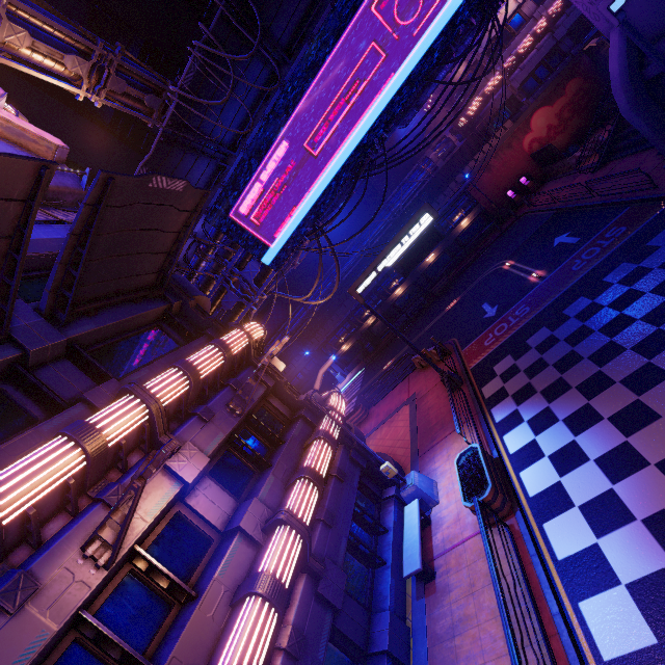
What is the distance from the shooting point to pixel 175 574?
7043 millimetres

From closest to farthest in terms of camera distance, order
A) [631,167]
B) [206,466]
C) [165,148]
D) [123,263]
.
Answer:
1. [206,466]
2. [123,263]
3. [165,148]
4. [631,167]

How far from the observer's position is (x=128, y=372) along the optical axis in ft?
32.2

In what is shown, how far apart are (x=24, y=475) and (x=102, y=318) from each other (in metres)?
5.43

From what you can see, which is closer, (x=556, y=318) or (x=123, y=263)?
(x=123, y=263)

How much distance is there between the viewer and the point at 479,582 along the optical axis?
8203 millimetres

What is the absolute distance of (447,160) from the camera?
33.3m

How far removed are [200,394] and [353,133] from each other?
12.7m

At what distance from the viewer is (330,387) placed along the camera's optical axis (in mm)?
41188

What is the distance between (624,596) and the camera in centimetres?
598

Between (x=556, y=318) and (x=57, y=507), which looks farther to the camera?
(x=556, y=318)

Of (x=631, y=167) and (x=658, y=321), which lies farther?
(x=631, y=167)

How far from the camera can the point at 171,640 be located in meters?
5.87

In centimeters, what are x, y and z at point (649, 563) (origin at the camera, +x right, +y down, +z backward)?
(576, 420, -604)

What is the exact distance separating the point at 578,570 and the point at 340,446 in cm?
772

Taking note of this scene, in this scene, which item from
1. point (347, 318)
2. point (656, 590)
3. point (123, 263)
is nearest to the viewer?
point (656, 590)

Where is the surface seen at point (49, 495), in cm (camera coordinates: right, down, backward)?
(-481, 276, -564)

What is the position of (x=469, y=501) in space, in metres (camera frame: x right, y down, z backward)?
(3.78, 4.67, -9.20)

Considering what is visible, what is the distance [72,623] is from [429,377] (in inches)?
713

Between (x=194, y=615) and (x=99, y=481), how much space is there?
10.4 feet

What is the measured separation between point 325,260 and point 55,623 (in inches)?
1921

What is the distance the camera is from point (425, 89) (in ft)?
50.0

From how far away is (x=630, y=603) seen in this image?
587 cm
